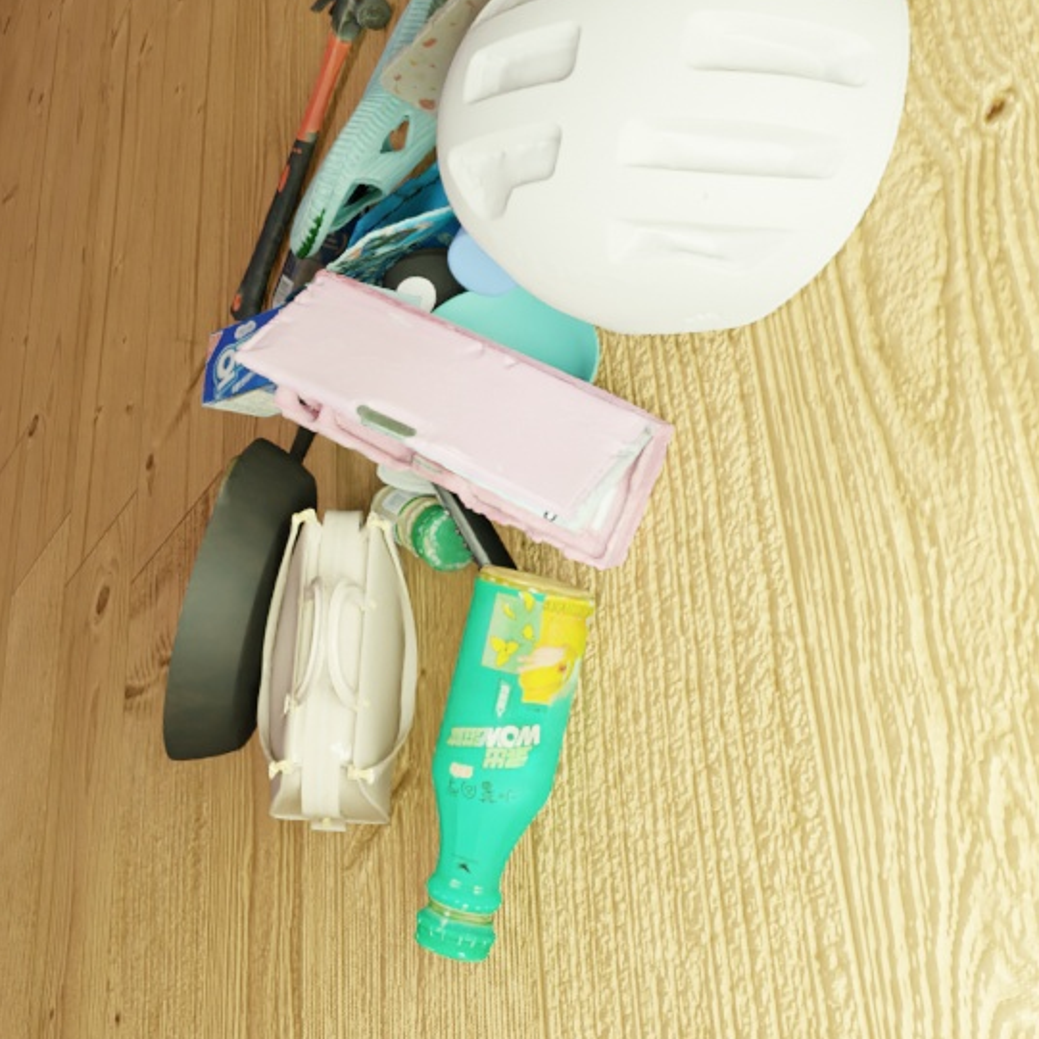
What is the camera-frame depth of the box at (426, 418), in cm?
96.3
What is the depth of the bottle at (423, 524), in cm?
115.7
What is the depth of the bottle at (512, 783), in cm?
96.9
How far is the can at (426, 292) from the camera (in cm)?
114.3
